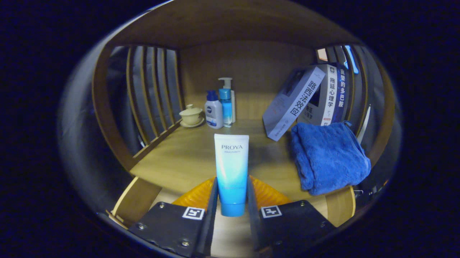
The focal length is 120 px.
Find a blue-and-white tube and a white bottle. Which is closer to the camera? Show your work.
Blue-and-white tube: at (231, 172), depth ≈ 11.9 cm
White bottle: at (214, 114), depth ≈ 35.6 cm
Depths: 11.9 < 35.6
Closer: blue-and-white tube
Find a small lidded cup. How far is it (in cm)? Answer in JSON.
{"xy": [191, 114], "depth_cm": 37.2}
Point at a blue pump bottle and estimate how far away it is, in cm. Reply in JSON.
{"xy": [226, 102], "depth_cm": 35.4}
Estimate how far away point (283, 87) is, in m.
0.36
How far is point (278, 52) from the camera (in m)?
0.29
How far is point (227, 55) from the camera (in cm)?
33.0
